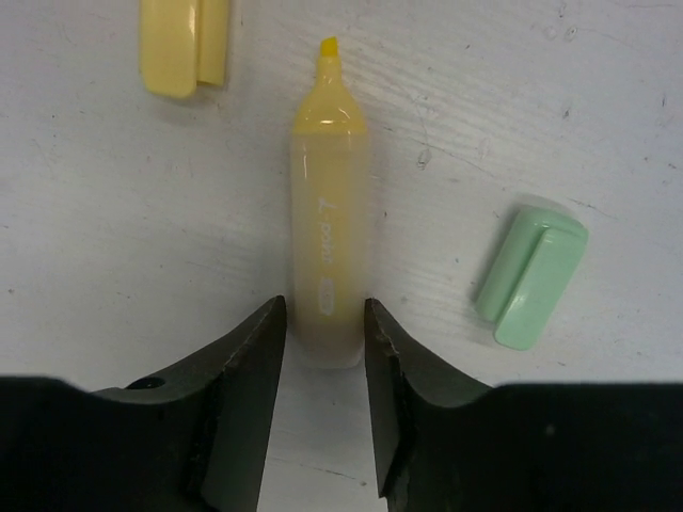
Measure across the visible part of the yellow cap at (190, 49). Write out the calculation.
Actual span ≈ 2.2 cm
Edges: (140, 49), (225, 49)
Apparent span = 225 - 140 = 85 px
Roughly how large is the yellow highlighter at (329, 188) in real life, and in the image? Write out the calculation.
Actual span ≈ 10.5 cm
Edges: (329, 38), (329, 367)
Apparent span = 367 - 38 = 329 px
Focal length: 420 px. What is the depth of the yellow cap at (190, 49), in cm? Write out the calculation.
Distance = focal length × actual span / apparent span = 420 × 2.2 / 85 = 10.9 cm
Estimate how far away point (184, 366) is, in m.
0.086
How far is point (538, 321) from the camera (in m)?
0.134
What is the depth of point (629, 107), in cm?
13.1
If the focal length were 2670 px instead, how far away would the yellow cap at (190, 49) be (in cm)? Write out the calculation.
Distance = focal length × actual span / apparent span = 2670 × 2.2 / 85 = 69.1 cm
